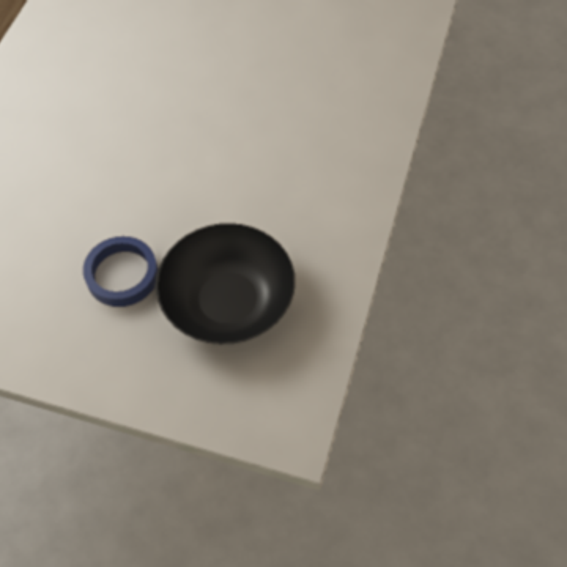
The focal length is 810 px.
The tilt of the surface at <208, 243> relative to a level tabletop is 52°.
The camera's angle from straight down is 30°.
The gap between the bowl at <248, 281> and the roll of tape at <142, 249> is 0.8 inches.
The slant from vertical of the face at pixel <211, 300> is 90°.
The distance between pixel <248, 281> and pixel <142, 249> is 5.9 inches.
